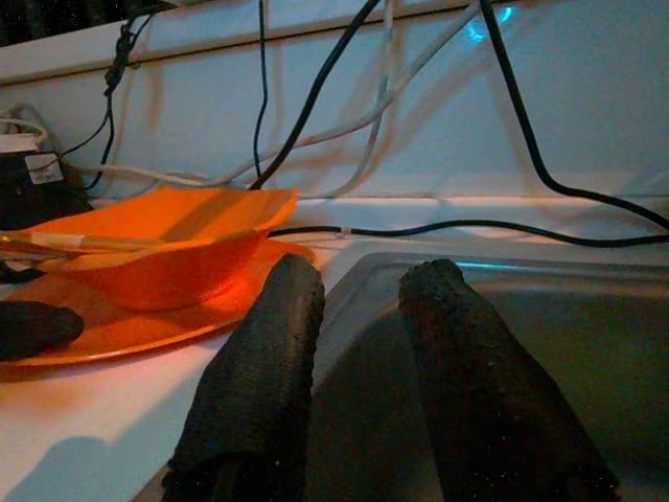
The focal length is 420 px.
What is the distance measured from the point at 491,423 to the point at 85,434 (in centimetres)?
18.5

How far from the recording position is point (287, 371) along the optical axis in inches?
2.54

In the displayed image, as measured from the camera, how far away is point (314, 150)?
0.421m

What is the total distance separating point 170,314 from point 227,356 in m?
0.219

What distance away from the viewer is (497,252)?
339mm

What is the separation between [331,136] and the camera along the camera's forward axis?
0.357m

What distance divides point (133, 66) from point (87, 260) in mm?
336

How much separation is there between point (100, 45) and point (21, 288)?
27.5cm

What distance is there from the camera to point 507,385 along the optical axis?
62 mm

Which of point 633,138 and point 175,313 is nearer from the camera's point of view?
point 175,313

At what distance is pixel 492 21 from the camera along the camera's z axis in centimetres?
25.4

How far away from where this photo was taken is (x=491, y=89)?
341 mm

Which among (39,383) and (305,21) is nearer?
(39,383)

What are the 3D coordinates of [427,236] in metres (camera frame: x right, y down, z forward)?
(0.086, -0.008, 0.385)

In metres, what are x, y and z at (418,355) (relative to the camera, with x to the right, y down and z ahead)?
(0.018, 0.023, 0.088)

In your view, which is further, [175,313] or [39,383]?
[175,313]

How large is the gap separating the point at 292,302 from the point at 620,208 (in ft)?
1.114

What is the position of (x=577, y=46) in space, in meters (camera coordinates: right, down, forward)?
(0.182, -0.148, 0.308)

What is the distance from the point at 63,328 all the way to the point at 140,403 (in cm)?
6.9

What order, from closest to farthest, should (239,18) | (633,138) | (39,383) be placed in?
(39,383) → (633,138) → (239,18)

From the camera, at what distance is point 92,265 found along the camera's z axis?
0.211 meters

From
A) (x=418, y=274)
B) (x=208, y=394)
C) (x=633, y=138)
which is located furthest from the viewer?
(x=633, y=138)

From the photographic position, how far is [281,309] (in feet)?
0.255
